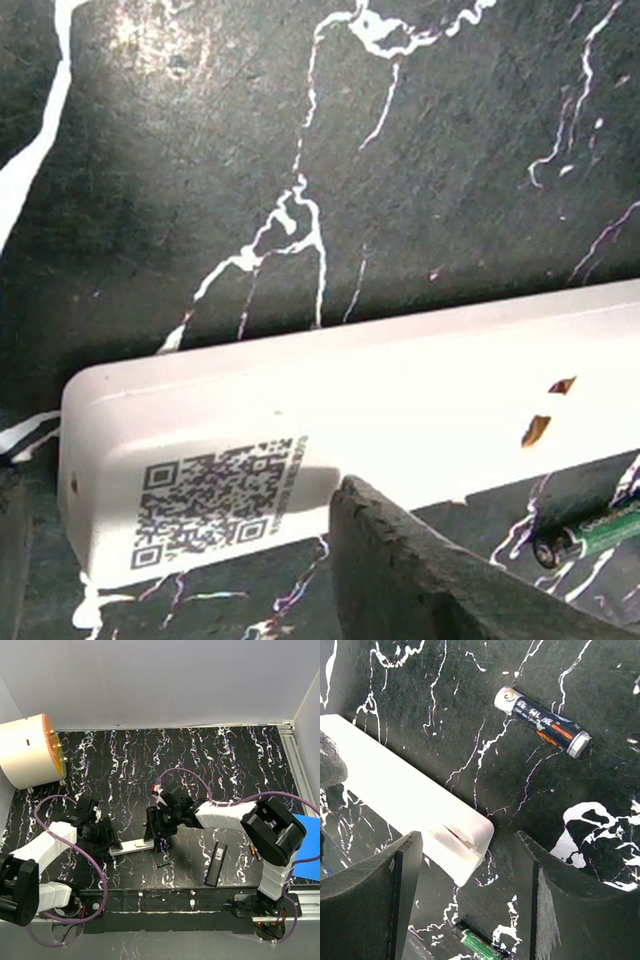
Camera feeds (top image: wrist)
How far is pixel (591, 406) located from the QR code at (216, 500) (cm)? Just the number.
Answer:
8.3
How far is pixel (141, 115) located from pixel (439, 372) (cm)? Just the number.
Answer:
7.0
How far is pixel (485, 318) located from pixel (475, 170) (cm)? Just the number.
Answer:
2.9
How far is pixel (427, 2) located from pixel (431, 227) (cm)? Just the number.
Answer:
4.1
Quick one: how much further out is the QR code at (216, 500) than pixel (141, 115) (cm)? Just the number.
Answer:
2.3
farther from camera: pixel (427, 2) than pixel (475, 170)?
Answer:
no
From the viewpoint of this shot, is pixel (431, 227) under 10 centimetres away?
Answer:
no
